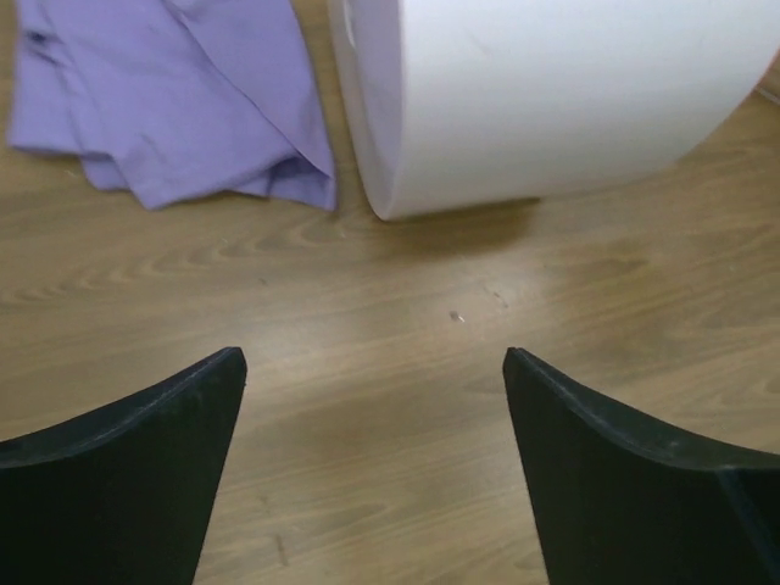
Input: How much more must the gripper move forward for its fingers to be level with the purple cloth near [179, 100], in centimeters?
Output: 24.9 centimeters in the pointing direction.
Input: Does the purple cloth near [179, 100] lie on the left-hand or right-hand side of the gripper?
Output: Left.
